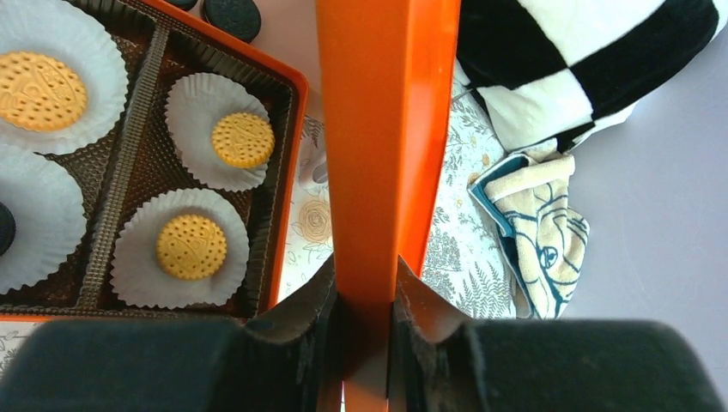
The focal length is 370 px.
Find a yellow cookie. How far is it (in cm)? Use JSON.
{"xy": [44, 99], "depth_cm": 22.2}
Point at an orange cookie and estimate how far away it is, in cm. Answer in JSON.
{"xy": [244, 141], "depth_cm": 29.0}
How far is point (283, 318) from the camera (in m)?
0.08
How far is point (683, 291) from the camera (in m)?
0.49
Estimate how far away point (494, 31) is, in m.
0.44
